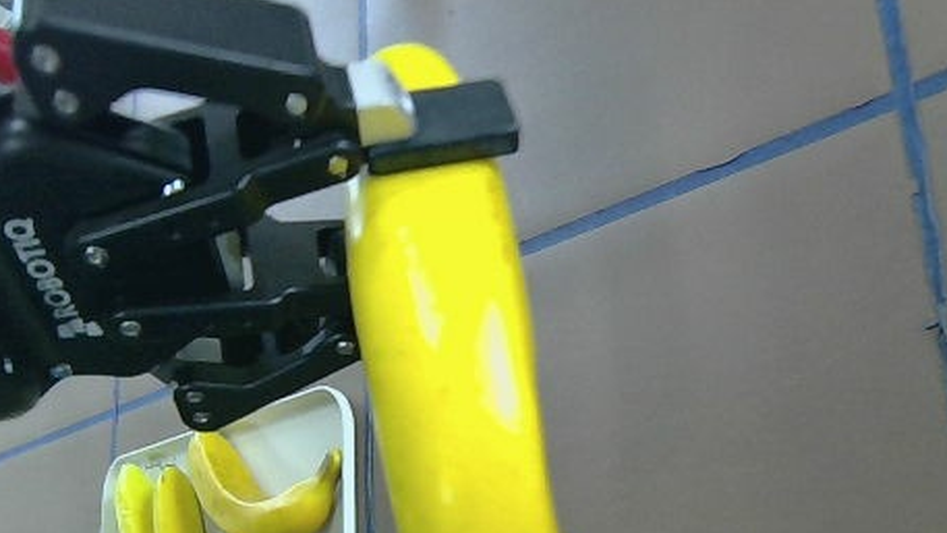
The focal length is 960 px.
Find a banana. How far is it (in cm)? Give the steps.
Position in the image: (438, 295)
Edge pixels: (385, 463), (540, 437)
Span in the image = sqrt((540 - 385)^2 + (463 - 437)^2) = 157 px
True span ≈ 3.8 cm
Distance = focal length * true span / span in the image = 960 * 3.8 / 157 = 23.2 cm
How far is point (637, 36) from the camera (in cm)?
56.7
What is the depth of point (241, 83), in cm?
20.6
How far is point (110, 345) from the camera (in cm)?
24.2
